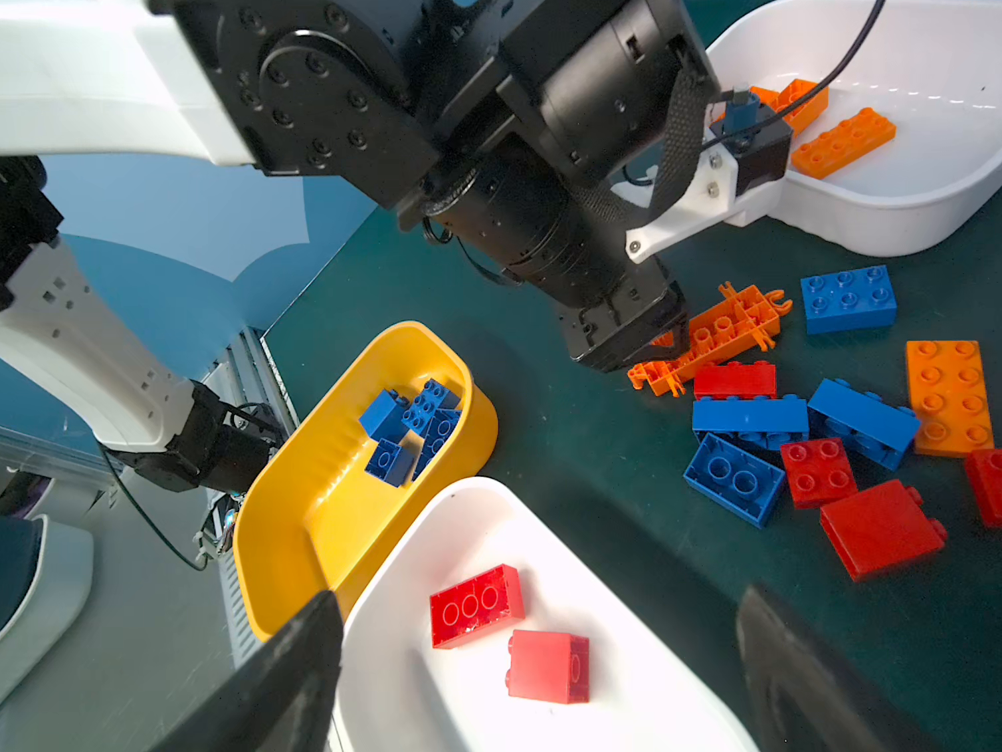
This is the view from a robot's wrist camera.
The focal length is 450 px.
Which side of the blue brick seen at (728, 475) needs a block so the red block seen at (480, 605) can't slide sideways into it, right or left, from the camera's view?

left

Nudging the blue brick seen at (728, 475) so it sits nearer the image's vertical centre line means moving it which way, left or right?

left

